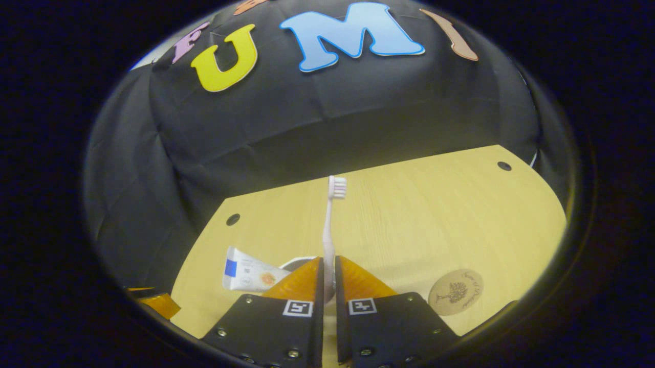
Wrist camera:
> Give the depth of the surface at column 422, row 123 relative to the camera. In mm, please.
387 mm
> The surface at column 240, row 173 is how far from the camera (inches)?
22.6 in
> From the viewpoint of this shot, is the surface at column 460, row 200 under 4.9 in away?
No
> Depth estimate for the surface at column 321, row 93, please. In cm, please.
37.5 cm
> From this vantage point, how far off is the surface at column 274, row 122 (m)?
0.443 m
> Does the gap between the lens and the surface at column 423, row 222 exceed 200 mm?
Yes
